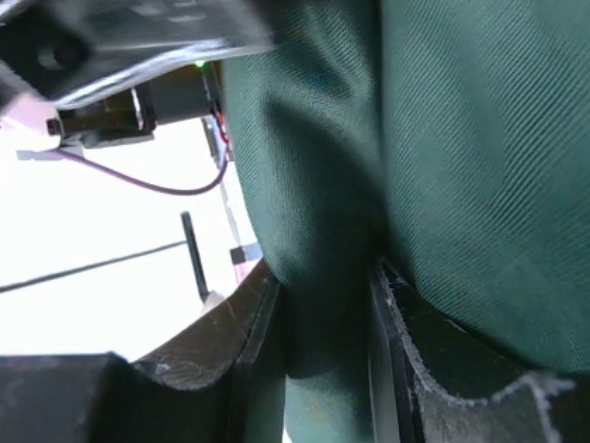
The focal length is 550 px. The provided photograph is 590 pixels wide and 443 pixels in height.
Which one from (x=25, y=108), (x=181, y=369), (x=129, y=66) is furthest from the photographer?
(x=25, y=108)

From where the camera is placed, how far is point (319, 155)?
11.6 cm

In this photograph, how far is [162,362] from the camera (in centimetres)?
7.7

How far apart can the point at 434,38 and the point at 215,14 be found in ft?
0.126

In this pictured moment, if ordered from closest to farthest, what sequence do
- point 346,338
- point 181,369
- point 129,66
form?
point 181,369, point 129,66, point 346,338

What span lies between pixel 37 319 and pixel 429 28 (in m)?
2.695

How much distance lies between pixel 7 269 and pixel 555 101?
2.716m

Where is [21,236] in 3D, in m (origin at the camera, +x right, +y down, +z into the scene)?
(-1.155, 0.062, 2.428)

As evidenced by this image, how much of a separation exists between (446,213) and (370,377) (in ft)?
0.171

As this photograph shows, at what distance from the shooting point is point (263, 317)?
98 mm

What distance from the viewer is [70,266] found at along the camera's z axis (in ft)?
8.264

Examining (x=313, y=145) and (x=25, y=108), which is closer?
(x=313, y=145)

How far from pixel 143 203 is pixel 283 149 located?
2.467m

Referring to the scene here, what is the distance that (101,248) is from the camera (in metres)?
2.523

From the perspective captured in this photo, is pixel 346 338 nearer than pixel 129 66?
No

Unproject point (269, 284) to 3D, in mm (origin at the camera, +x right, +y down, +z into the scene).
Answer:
(-5, 13, 116)

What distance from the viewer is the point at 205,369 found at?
0.241 feet

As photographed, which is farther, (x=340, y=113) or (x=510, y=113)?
(x=340, y=113)

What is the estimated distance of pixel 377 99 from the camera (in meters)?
0.113

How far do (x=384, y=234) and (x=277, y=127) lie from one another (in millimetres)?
36

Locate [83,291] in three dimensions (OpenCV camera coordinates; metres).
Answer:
(-0.924, 0.305, 2.511)

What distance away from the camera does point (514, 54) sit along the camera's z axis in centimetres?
8.1

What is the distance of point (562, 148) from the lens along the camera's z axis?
0.078 meters
